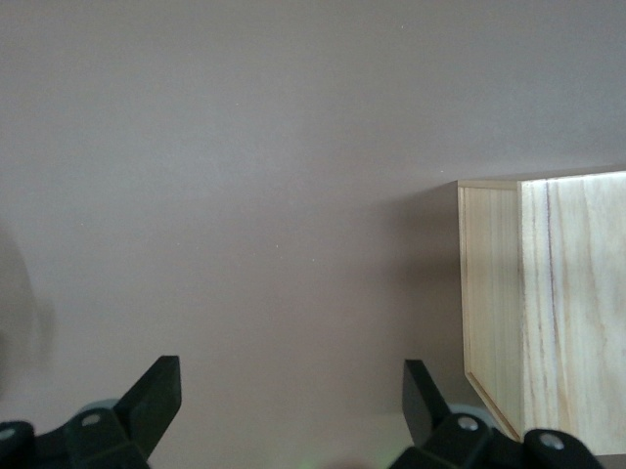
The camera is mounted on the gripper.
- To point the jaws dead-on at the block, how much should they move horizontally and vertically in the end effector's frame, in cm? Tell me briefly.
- Approximately 26.7 cm right and 3.9 cm up.
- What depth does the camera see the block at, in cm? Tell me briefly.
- Depth: 42.3 cm.
